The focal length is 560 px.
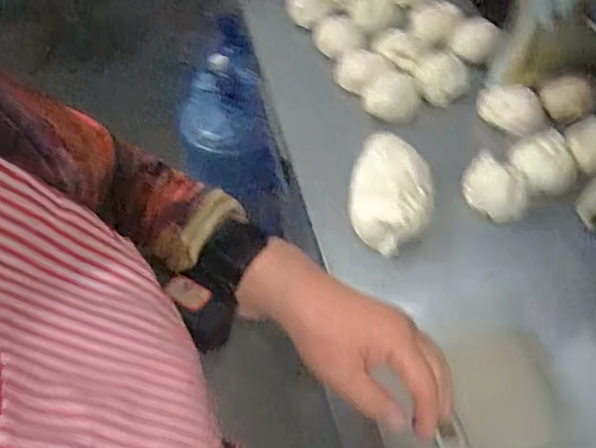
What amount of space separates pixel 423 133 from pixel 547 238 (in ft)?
0.69

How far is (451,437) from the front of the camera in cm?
49.0

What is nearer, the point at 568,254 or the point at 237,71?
the point at 568,254

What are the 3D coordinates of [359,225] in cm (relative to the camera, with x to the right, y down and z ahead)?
(6.8, 0.1, 61.7)

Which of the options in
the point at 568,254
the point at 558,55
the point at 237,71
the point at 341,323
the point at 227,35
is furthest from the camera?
the point at 227,35

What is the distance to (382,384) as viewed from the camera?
35.8 cm

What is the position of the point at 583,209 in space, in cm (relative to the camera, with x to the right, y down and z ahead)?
(29.5, -1.5, 58.1)

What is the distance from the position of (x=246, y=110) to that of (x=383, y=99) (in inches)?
23.44

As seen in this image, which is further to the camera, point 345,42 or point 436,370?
point 345,42

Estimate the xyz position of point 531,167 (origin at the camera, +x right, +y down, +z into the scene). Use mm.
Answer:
(273, -66, 658)

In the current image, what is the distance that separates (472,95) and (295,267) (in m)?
0.45

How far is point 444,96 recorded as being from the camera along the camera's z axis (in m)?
0.72

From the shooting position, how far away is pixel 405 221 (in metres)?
0.58

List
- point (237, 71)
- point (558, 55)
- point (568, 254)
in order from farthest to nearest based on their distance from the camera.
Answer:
point (237, 71)
point (558, 55)
point (568, 254)

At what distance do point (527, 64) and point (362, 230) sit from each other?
0.33 metres

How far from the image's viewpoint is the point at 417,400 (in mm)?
359

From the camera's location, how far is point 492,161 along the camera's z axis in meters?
0.63

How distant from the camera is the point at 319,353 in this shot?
365 mm

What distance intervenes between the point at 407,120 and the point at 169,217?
0.43 meters

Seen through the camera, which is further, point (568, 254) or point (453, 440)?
point (568, 254)

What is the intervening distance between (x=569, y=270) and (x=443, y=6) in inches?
17.31

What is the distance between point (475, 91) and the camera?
719 millimetres

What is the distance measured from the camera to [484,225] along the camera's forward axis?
25.69 inches
